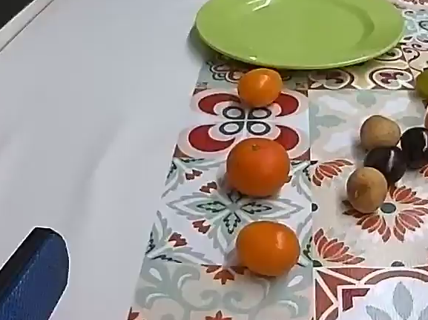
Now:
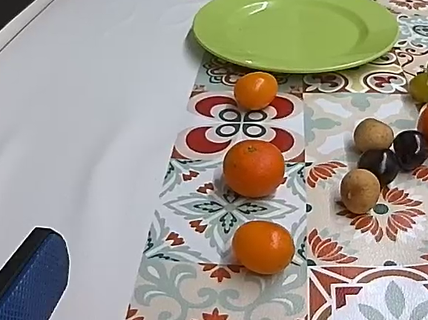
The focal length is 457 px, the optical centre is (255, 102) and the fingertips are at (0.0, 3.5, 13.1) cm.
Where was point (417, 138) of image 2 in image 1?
[425, 135]
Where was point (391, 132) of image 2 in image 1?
[398, 130]
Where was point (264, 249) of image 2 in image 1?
[268, 250]
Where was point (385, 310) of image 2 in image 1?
[392, 312]
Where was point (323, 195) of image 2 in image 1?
[329, 194]
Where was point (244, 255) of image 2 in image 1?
[248, 256]
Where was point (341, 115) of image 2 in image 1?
[347, 112]
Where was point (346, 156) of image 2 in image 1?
[352, 154]
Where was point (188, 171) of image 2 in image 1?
[191, 170]
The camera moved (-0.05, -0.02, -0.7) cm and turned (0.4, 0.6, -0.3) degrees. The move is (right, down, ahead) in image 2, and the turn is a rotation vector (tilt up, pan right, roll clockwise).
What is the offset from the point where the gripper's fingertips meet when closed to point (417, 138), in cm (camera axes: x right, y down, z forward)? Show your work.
Match in image 1: (425, 135)
Lens distortion: too large to triangulate
Depth ≈ 31.2 cm
Right of the camera ≈ 11.7 cm
Down from the camera ≈ 2.6 cm
Offset = (right, down, depth) - fingertips = (11.7, 2.6, 31.2) - (0.0, 3.5, 13.1) = (11.7, -0.9, 18.1) cm
Is that point where the fingertips would close? no
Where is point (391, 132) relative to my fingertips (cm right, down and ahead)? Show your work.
Match in image 1: (398, 130)
Lens distortion: small
Corrected for the turn = (398, 130) rotated by (-0.4, -0.6, 0.3) degrees = (393, 134)
Disparity in x = 393 - 391 = 2 px, too small to triangulate
Depth ≈ 32.4 cm
Right of the camera ≈ 10.0 cm
Down from the camera ≈ 2.2 cm
Offset = (right, down, depth) - fingertips = (10.0, 2.2, 32.4) - (0.0, 3.5, 13.1) = (10.0, -1.3, 19.3) cm
Is that point where the fingertips would close? no
